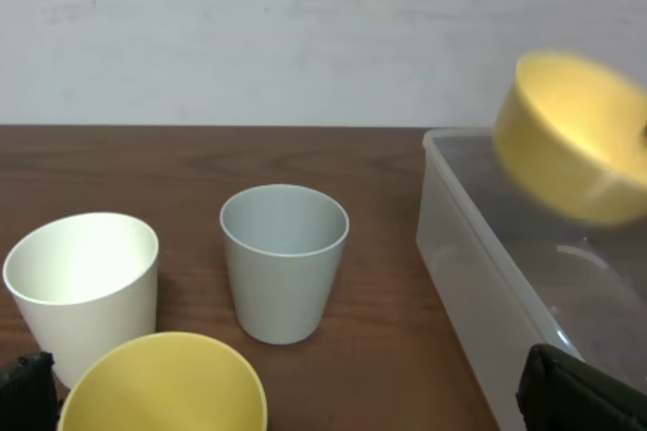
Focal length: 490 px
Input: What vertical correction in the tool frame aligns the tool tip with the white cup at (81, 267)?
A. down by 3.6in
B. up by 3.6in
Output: A. down by 3.6in
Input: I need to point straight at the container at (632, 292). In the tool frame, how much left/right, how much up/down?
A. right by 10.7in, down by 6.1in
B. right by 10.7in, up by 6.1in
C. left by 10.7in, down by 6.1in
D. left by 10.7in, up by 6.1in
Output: A. right by 10.7in, down by 6.1in
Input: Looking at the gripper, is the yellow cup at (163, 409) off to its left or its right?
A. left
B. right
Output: A. left
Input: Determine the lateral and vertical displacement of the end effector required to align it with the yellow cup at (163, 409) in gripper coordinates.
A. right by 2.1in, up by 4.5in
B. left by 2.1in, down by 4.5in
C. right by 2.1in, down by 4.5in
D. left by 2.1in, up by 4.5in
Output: B. left by 2.1in, down by 4.5in
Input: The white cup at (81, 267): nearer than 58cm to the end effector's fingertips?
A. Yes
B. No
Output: A. Yes
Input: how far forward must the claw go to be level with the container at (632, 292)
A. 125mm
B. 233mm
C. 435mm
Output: B. 233mm
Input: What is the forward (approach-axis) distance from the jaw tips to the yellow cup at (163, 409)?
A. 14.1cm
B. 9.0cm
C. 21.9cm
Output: B. 9.0cm
